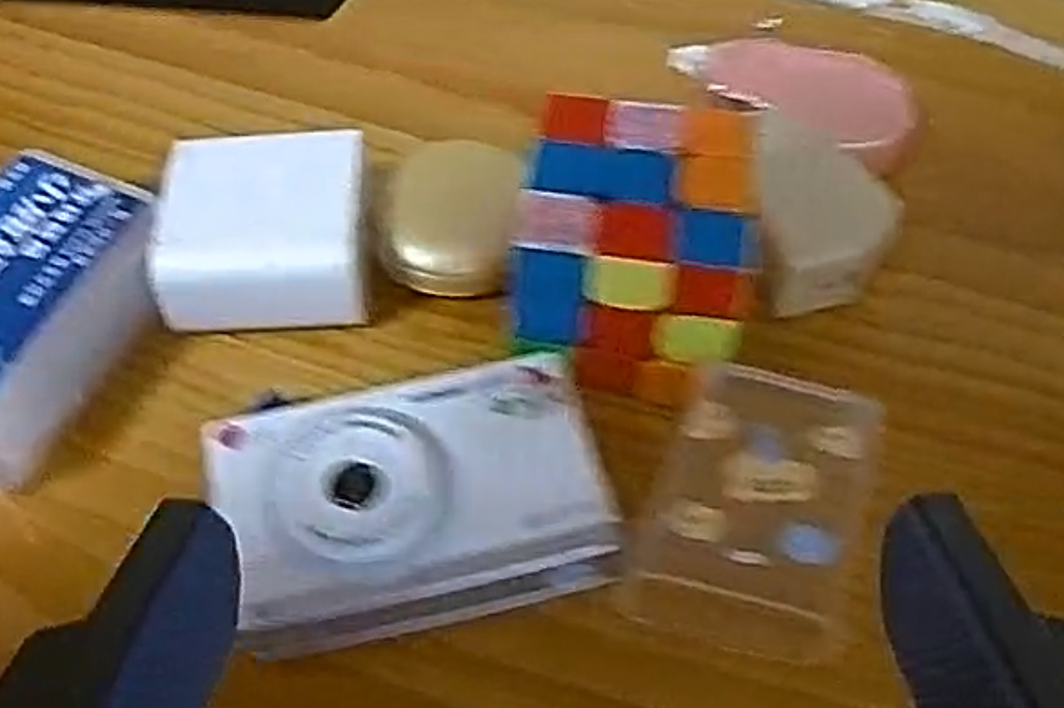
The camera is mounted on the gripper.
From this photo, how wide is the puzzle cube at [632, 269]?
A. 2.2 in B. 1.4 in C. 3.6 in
A. 2.2 in
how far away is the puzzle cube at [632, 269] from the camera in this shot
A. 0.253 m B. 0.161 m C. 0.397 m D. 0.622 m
A. 0.253 m
